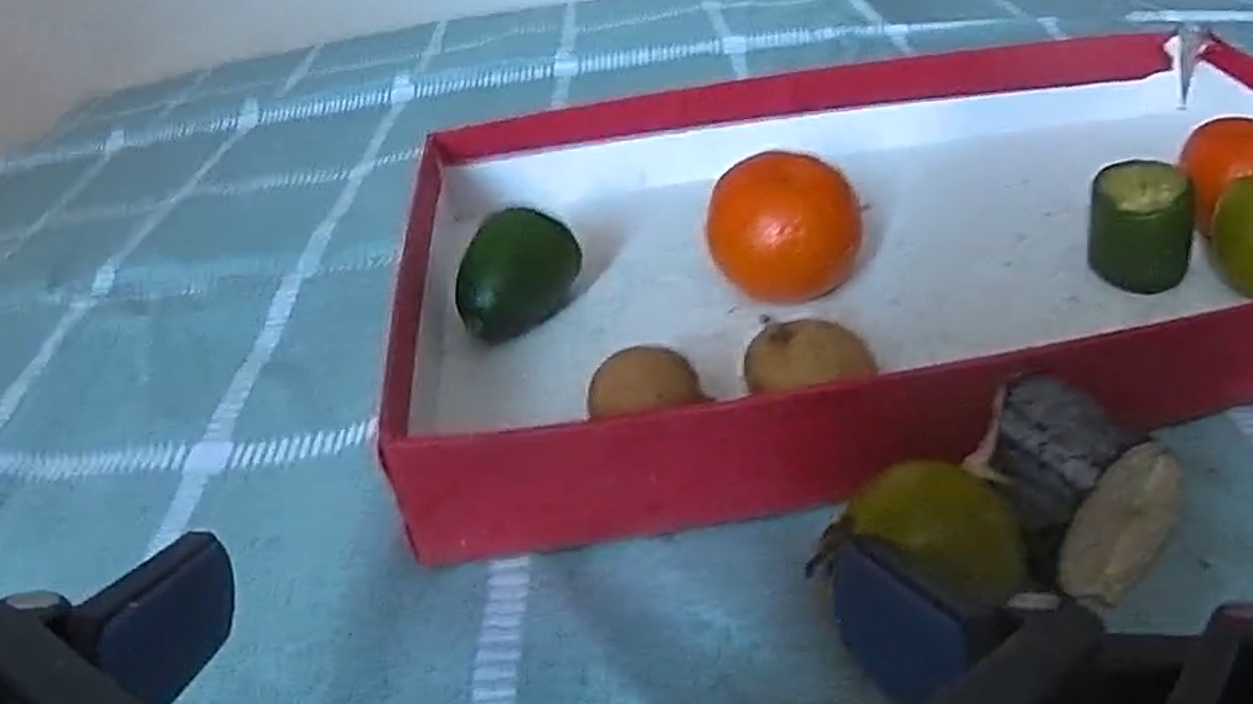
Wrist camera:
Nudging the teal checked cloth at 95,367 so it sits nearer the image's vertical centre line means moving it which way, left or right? Right.
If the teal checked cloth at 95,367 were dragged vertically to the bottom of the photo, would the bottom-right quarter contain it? No.
